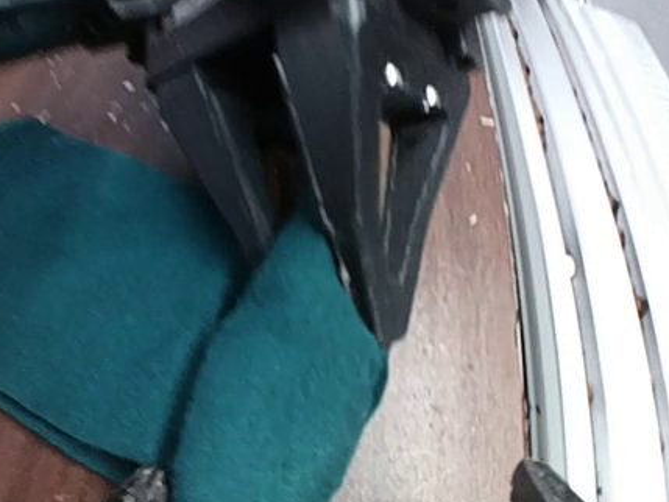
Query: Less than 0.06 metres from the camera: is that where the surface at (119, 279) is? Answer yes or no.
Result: no
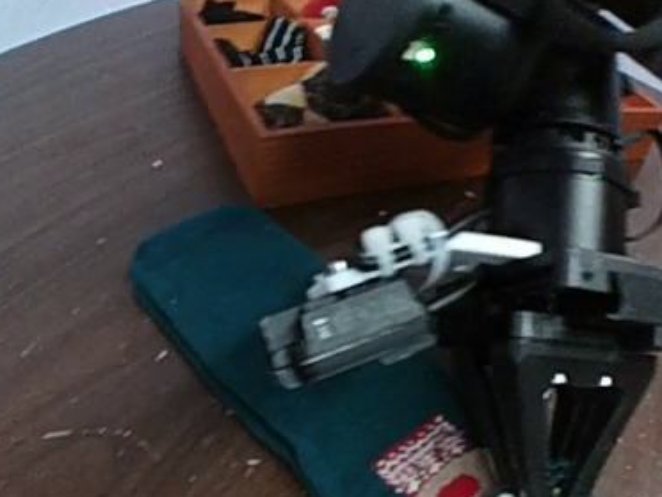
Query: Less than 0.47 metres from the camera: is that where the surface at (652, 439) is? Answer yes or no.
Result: yes
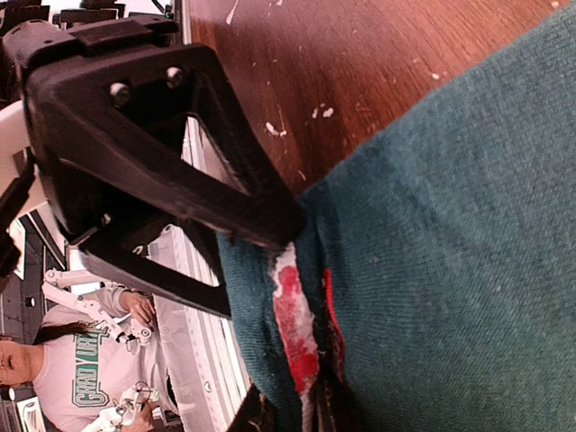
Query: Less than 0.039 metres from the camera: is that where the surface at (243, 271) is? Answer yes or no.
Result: no
